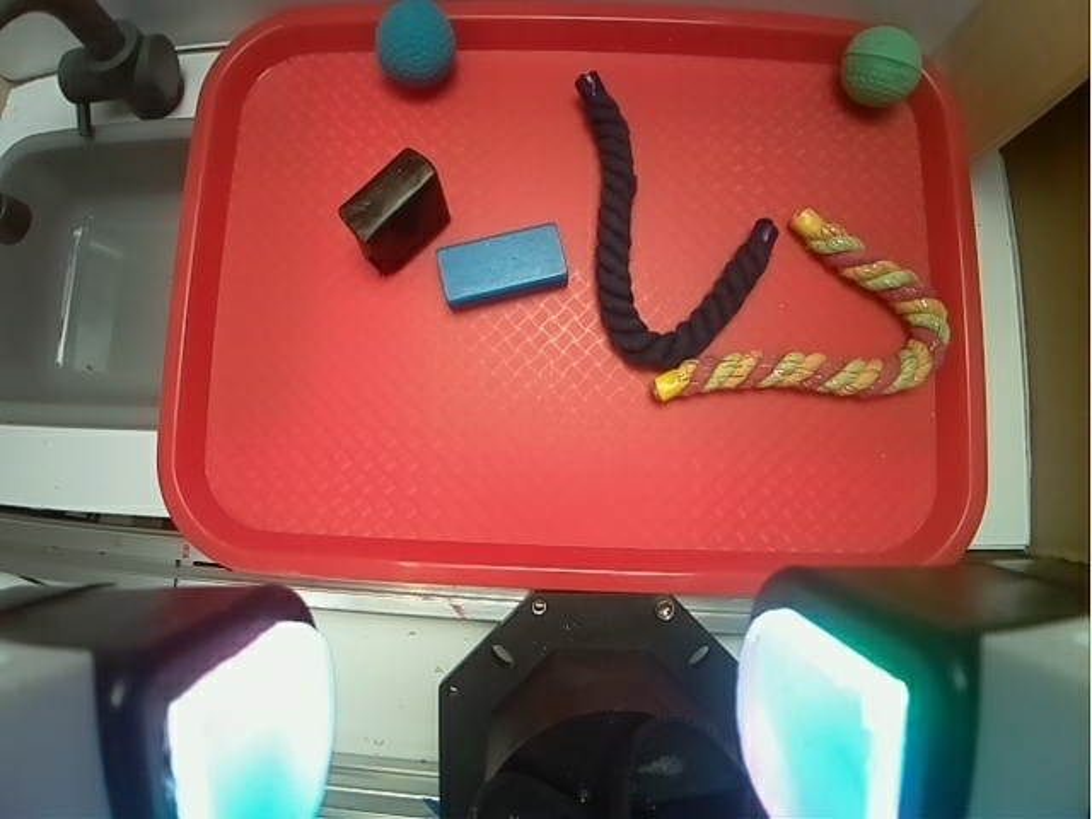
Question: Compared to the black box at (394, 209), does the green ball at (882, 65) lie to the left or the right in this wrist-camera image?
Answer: right

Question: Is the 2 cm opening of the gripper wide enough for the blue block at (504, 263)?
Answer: no

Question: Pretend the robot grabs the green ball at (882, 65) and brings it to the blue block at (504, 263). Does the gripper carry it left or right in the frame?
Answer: left

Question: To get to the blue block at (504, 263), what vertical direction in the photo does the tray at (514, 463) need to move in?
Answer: up

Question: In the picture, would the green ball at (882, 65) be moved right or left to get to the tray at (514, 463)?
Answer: left

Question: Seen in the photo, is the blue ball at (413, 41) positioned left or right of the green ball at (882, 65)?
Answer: left

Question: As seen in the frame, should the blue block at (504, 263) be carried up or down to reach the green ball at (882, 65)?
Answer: up

